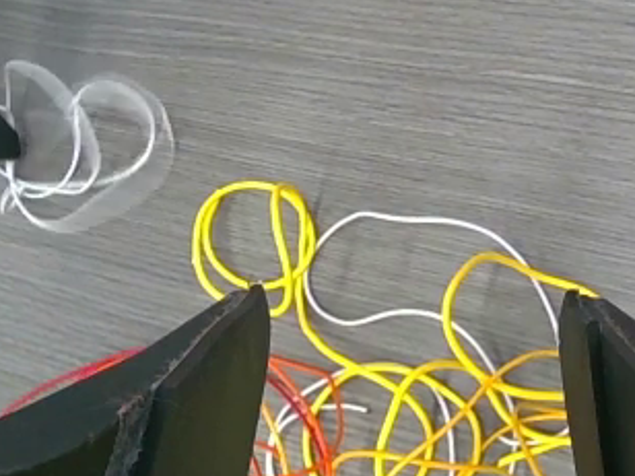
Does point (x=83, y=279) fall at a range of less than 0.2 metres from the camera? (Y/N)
N
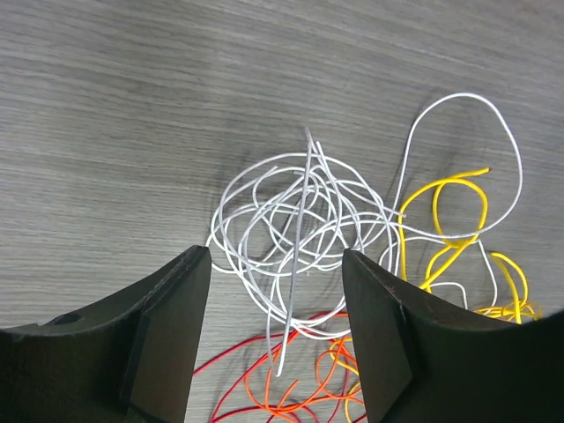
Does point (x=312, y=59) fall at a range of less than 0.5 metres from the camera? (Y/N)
Y
